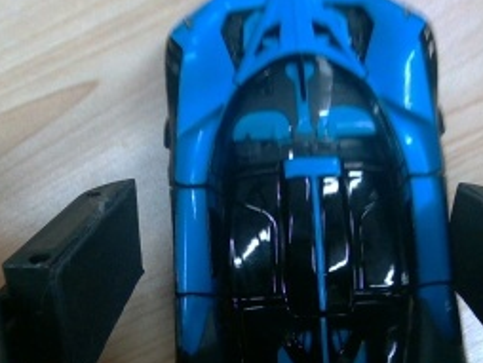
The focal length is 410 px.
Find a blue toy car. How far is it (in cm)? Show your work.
Pixel: (320, 339)
Edges: (171, 198), (443, 192)
Span in the image = √((443 - 171)² + (198 - 192)²) = 272 px
Real span ≈ 5.6 cm
Distance = focal length × real span / span in the image = 410 × 5.6 / 272 = 8.4 cm
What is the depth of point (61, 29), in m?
0.132
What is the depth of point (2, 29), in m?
0.133
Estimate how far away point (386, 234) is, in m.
0.082
